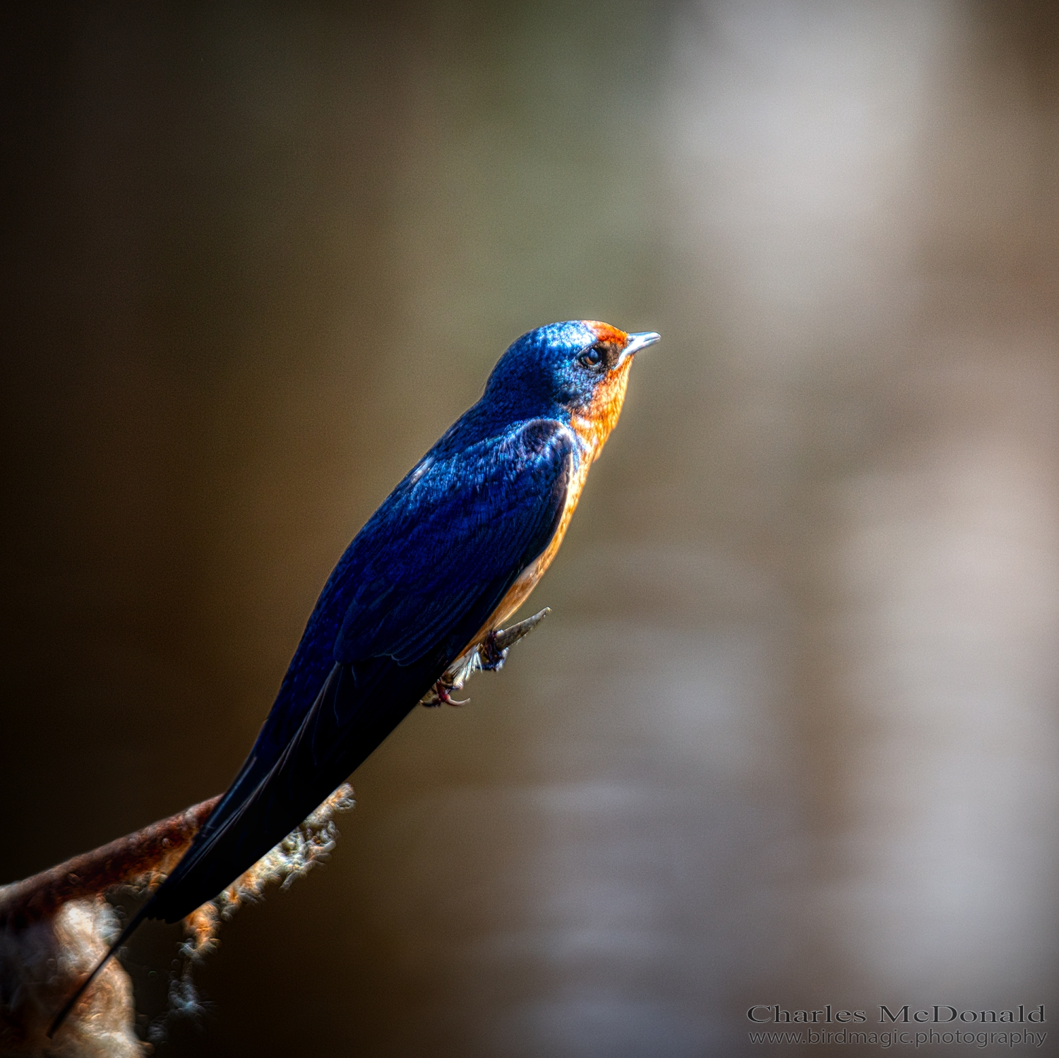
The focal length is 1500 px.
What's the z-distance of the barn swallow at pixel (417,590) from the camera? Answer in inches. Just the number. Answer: 10.7
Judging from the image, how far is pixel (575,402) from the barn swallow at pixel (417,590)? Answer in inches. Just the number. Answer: 2.0
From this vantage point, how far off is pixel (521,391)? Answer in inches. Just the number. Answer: 11.6
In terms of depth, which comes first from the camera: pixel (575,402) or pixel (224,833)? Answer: pixel (224,833)
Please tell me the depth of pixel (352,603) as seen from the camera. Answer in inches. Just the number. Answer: 10.7
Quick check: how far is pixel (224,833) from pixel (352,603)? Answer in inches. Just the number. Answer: 1.9
